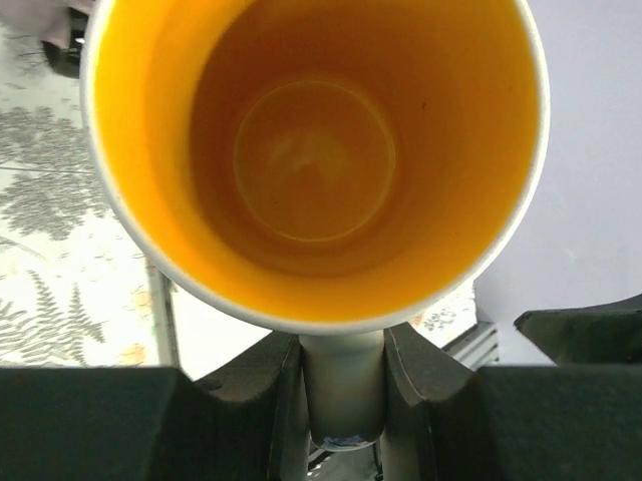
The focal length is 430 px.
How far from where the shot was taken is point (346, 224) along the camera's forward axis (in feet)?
0.52

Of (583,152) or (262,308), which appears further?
(583,152)

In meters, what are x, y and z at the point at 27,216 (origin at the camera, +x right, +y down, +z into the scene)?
(-0.193, -0.016, 0.298)

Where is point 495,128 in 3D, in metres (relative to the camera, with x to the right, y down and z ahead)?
(0.040, -0.026, 0.097)

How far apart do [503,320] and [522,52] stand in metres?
0.83

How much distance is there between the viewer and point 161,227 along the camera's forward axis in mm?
87

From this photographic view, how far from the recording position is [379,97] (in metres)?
0.15

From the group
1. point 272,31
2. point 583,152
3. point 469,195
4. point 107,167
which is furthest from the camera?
point 583,152

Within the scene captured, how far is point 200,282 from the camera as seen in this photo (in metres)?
0.08

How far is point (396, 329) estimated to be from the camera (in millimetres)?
107

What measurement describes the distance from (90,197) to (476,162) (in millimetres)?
302

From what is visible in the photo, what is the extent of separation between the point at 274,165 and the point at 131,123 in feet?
0.23

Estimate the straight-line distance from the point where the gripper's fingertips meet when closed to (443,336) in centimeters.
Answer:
59.0

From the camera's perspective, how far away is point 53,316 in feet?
1.01

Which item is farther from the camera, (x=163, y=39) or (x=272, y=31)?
(x=272, y=31)

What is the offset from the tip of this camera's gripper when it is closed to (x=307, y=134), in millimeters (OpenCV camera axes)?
(-14, -59, 10)

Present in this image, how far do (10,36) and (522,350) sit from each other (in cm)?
85.6

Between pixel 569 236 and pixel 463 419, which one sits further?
pixel 569 236

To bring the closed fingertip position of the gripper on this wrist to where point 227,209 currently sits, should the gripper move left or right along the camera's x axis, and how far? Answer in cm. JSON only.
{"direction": "left", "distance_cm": 3.8}

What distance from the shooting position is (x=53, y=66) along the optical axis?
0.30m

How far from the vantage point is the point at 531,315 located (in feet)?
0.83

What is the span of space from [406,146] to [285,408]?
101 mm

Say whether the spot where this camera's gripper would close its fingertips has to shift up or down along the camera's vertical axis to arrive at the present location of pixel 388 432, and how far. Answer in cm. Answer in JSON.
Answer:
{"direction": "down", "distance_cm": 2.5}

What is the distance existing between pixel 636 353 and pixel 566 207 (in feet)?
1.67

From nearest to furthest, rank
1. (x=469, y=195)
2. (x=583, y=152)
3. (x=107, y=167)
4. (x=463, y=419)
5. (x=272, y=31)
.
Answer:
(x=463, y=419) < (x=107, y=167) < (x=469, y=195) < (x=272, y=31) < (x=583, y=152)

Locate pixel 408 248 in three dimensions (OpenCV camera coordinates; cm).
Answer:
(2.4, 0.2, 11.7)

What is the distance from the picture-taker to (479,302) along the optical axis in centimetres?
84.6
